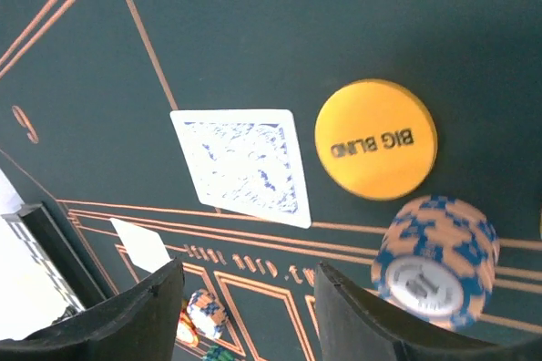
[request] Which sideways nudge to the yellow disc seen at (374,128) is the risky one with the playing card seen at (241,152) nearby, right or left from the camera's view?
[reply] left
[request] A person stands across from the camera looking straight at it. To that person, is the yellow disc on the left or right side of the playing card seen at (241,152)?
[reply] left
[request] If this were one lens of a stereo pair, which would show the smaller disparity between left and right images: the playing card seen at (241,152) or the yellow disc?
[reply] the playing card
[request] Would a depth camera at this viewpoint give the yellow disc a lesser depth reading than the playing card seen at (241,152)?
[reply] yes
